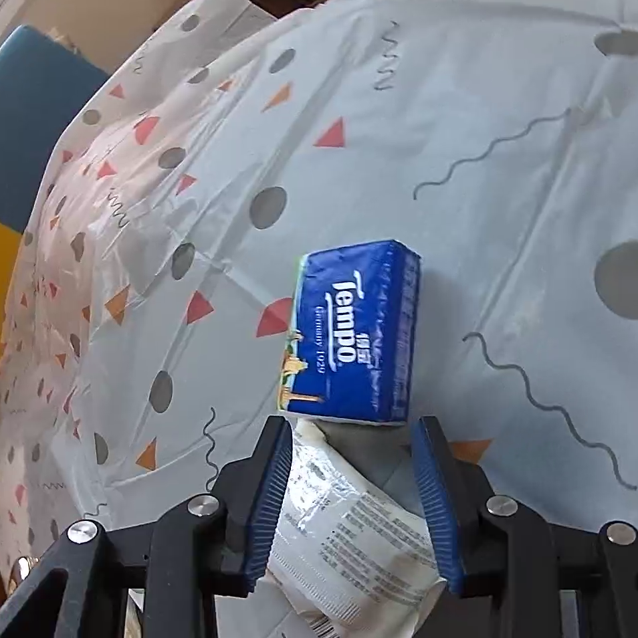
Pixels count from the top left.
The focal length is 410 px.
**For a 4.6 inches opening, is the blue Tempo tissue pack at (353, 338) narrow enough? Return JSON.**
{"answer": true}

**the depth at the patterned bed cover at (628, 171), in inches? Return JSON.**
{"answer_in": 5.3}

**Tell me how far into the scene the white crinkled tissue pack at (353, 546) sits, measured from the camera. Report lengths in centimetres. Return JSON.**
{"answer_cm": 12.8}

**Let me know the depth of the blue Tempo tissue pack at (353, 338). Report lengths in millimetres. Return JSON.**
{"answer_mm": 158}

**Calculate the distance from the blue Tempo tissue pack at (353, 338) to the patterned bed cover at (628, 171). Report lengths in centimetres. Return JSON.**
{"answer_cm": 13.5}

